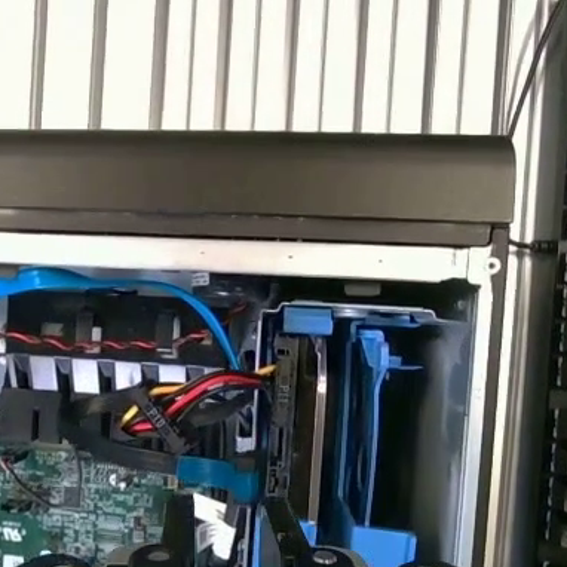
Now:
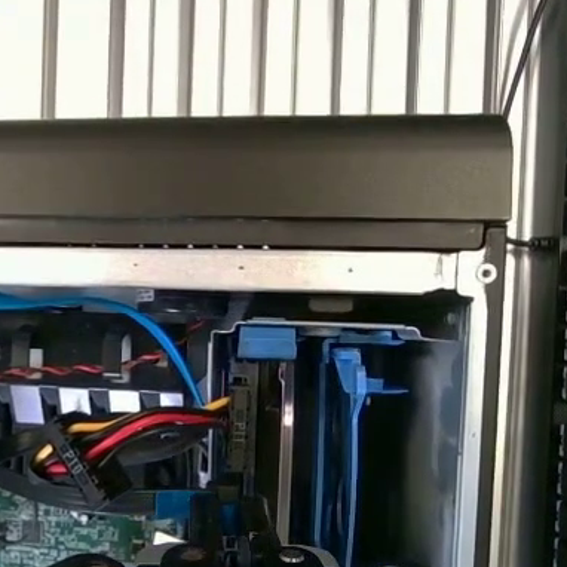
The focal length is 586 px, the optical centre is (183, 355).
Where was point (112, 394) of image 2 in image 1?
[161, 368]
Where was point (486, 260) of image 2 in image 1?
[492, 255]
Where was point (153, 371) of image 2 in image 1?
[198, 349]
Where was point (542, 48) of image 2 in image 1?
[547, 69]
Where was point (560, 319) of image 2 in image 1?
[556, 314]
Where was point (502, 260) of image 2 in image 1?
[505, 255]
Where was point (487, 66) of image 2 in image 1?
[497, 84]
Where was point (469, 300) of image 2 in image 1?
[477, 288]
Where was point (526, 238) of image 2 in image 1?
[528, 240]
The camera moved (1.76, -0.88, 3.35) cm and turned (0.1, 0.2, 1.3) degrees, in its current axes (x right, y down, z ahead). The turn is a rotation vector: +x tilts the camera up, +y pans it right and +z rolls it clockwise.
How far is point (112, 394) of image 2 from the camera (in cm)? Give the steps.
Match in image 1: (161, 368)
Lens distortion: small
With the camera's turn undone = (161, 368) rotated by (-0.1, -0.2, -1.3) degrees = (159, 370)
Shift in x = 159 - 112 = 47 px
Pixels from centre = 159 - 183 = -24 px
Depth = (focal length * move right - pixels from centre * move ahead) / shift = (586 * 1.76 - (-24) * 3.35) / 47 = (1031.36 - (-80.4)) / 47 = 1111.76 / 47 = 23.7 cm
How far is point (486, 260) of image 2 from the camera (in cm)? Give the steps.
Match in image 1: (492, 255)
Lens distortion: small
With the camera's turn undone = (492, 255) rotated by (-0.1, -0.2, -1.3) degrees = (487, 249)
Shift in y = 249 - 260 = -11 px
Pixels from centre = 249 - 355 = -106 px
Depth = (focal length * move down - pixels from centre * move ahead) / shift = (586 * (-0.88) - (-106) * 3.35) / (-11) = (-515.68 - (-355.1)) / (-11) = -160.58 / (-11) = 14.6 cm
